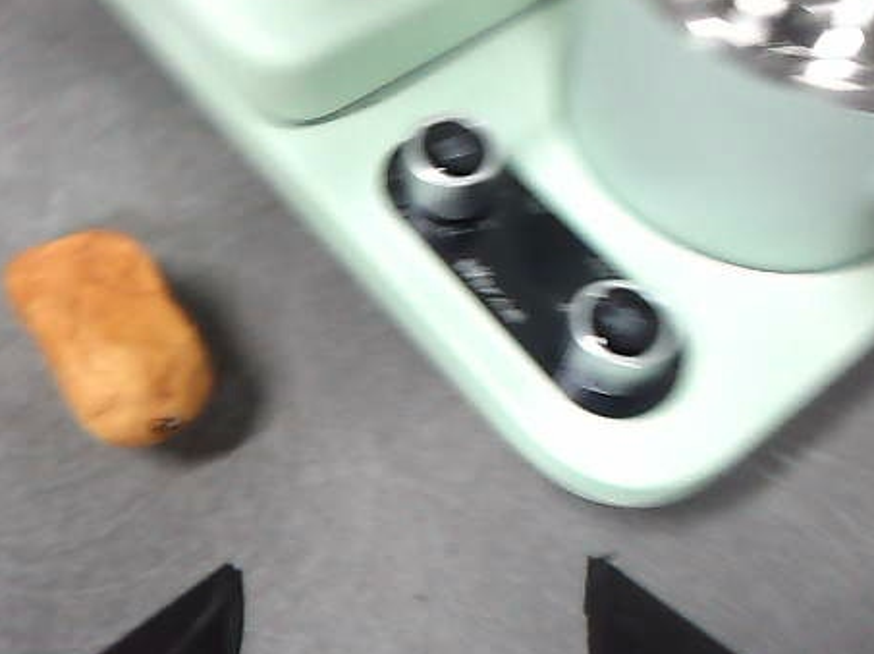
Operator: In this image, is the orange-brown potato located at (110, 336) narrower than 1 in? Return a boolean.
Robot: False
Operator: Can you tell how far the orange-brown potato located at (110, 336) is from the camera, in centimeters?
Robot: 28.9 cm.
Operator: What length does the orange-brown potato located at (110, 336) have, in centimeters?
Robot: 8.2 cm.
